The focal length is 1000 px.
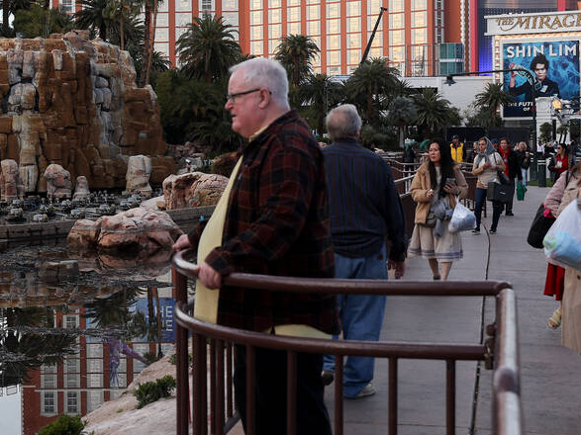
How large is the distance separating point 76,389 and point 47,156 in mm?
35811

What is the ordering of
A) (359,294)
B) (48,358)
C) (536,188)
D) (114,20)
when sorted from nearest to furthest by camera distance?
(359,294), (48,358), (536,188), (114,20)

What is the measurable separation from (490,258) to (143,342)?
5.81 m

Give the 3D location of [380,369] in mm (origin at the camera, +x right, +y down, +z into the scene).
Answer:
(655, 1112, 7451)

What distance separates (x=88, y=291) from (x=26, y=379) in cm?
749

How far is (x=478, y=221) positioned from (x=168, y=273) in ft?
29.2

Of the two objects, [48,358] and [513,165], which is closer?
[48,358]

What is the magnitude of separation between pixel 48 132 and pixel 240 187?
4600 cm

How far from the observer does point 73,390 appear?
534 inches

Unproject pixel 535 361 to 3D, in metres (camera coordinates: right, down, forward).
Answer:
(1.79, 1.05, 7.55)

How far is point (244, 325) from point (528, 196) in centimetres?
2777

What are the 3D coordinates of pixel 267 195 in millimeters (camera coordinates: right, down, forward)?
(-84, -82, 3673)

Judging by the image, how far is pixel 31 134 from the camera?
4763 centimetres

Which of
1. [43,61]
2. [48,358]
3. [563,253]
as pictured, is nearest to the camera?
[563,253]

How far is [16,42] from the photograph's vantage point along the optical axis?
2000 inches

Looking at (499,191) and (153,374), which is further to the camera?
(499,191)

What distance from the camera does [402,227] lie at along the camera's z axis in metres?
6.58

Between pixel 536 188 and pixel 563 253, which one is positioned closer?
pixel 563 253

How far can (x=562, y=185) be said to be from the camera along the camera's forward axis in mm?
7715

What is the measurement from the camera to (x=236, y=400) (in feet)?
13.7

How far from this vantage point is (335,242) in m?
6.30

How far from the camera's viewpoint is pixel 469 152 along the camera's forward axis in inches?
1565

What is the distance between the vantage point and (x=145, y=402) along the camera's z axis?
10.5 metres
